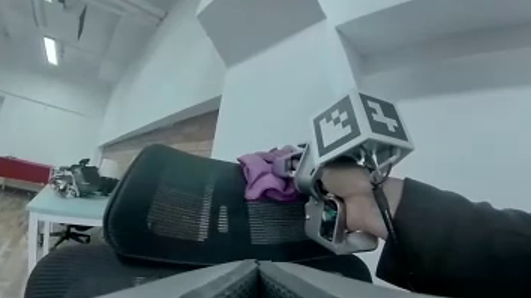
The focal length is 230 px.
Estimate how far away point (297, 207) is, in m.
0.37
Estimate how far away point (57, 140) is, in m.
3.64
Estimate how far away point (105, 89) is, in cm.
423.0
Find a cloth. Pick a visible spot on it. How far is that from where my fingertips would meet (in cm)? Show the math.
Where the fingertips would meet: pixel (272, 253), depth ≈ 11.0 cm
Cloth: pixel (263, 183), depth ≈ 34.5 cm
Forward = object depth − fingertip depth = 34.5 − 11.0 = 23.5 cm
Right of the fingertips ≈ 0.2 cm
Down from the fingertips ≈ -0.1 cm
Distance = √(forward² + right² + down²) = √(23.5² + 0.2² + (-0.1)²) = 23.5 cm
